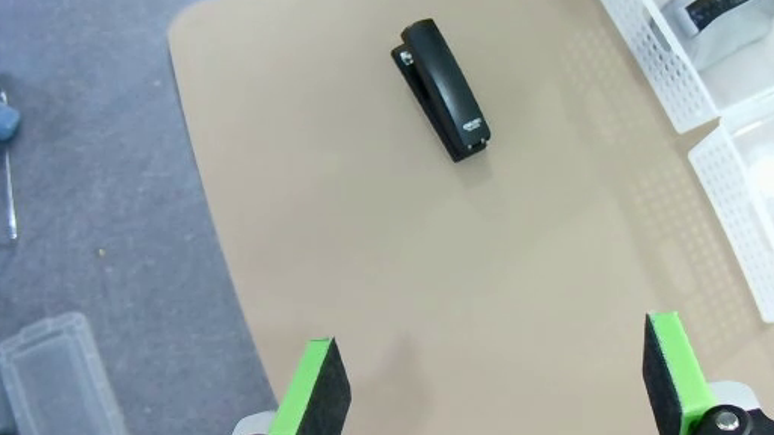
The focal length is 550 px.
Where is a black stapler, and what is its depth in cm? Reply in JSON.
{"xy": [442, 91], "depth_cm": 43.5}
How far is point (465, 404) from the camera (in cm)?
41.1
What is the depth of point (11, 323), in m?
1.110
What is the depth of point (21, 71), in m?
1.328
